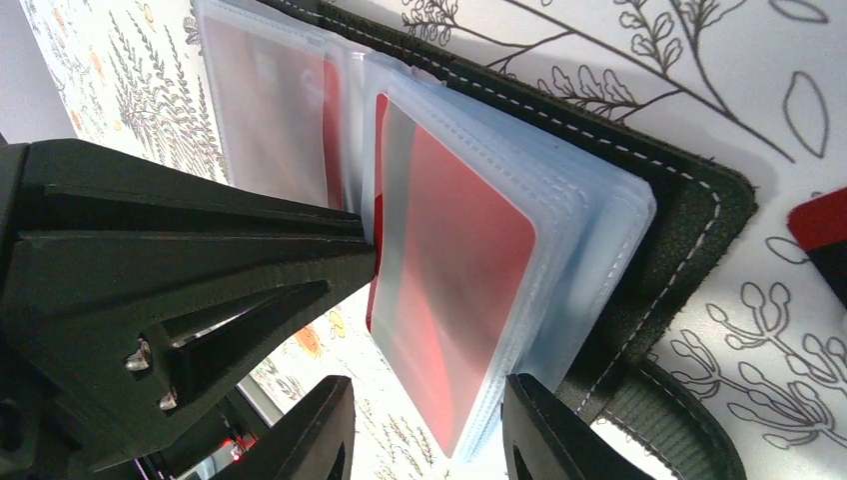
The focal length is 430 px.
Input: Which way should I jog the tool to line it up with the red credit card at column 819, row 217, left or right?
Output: right
